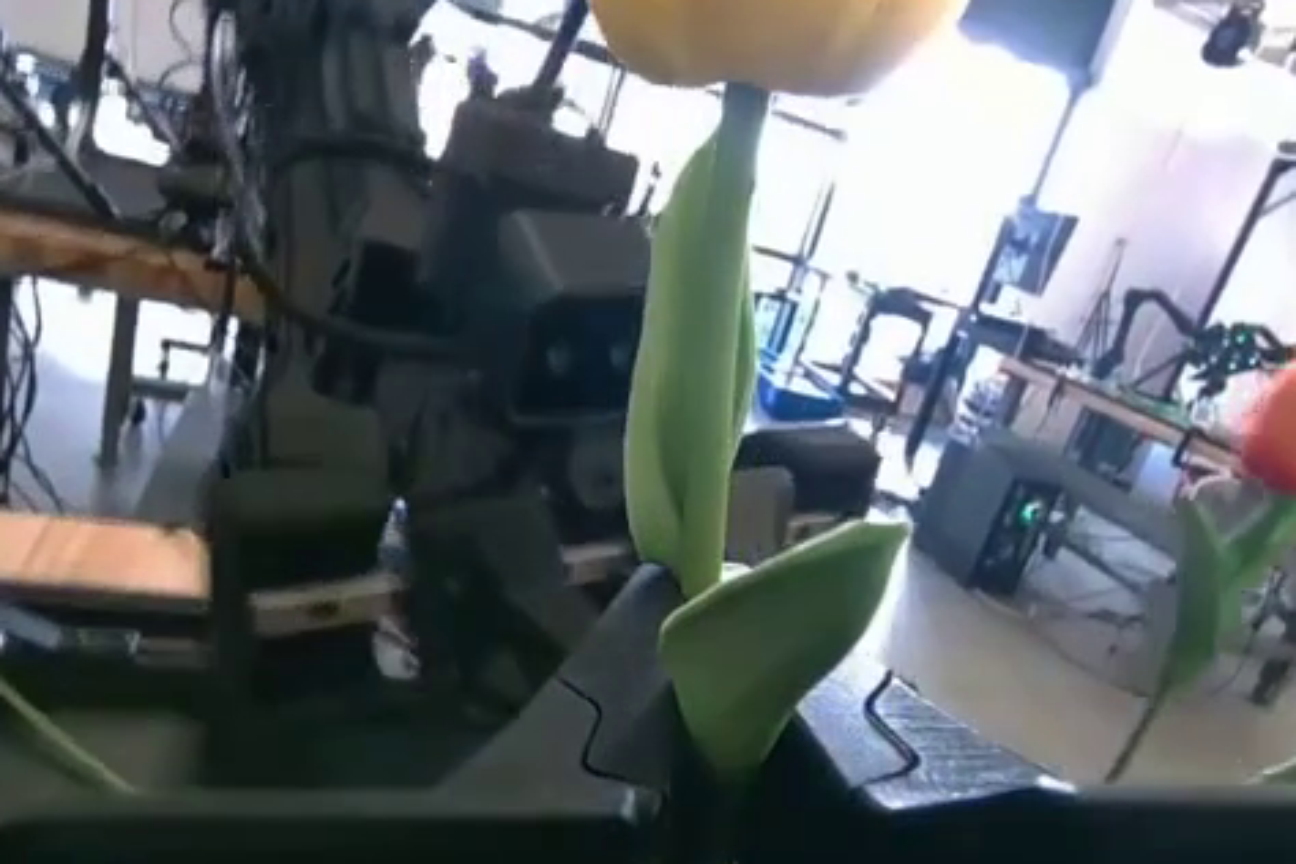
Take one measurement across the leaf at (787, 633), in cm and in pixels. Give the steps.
Physical span ≈ 1.2 cm
Edges: (721, 582), (831, 668)
Span in pixels = √((831 − 721)² + (668 − 582)²) = 140 px
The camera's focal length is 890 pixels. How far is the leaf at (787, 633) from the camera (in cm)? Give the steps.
Distance = focal length × physical span / span in pixels = 890 × 1.2 / 140 = 7.6 cm
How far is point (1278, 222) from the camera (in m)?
3.457
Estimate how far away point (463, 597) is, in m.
0.215
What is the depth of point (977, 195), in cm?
415.9
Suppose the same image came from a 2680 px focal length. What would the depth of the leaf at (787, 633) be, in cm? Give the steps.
Distance = focal length × physical span / span in pixels = 2680 × 1.2 / 140 = 23.0 cm
